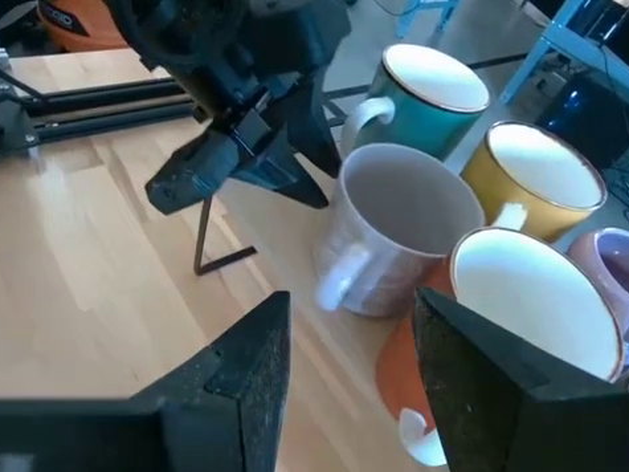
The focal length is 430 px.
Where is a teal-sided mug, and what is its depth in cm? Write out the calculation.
Position in the image: (424, 105)
Opposite edges: (370, 91), (458, 139)
Apparent size = sqrt((458 - 370)**2 + (139 - 91)**2) = 100 px
Physical size ~ 8.0 cm
Depth = focal length * physical size / apparent size = 430 * 8.0 / 100 = 34.4 cm
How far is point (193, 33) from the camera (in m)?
0.226
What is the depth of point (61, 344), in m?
0.393
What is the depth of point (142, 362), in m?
0.403
